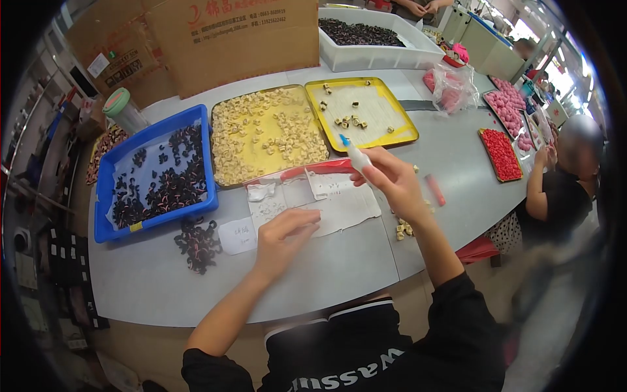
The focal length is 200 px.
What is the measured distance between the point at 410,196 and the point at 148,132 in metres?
0.567

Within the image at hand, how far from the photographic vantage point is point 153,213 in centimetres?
32.2

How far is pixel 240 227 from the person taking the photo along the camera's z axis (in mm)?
351

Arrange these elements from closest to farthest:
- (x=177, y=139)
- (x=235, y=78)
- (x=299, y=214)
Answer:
(x=299, y=214) < (x=177, y=139) < (x=235, y=78)

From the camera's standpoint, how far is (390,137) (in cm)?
43.0

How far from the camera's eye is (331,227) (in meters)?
0.360

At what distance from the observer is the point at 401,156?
1.412 feet

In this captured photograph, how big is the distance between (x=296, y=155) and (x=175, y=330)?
45.5cm

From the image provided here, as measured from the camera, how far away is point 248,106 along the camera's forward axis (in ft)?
1.424

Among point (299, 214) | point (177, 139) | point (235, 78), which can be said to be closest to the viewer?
point (299, 214)

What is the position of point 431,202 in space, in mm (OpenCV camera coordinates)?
(272, 20, 377)

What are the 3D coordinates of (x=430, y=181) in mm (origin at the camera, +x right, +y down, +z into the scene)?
(288, -26, 401)

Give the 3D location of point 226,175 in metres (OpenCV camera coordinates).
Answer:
(-0.157, -0.034, 0.375)

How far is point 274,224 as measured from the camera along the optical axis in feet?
0.921

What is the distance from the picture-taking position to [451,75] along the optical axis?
0.457 metres

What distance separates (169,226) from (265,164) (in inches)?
9.46

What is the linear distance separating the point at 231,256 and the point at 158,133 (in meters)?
0.352

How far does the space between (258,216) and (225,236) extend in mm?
72

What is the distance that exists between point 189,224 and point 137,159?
249 mm

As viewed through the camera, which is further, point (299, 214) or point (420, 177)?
point (420, 177)

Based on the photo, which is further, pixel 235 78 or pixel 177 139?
pixel 235 78

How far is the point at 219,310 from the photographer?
26.3 cm
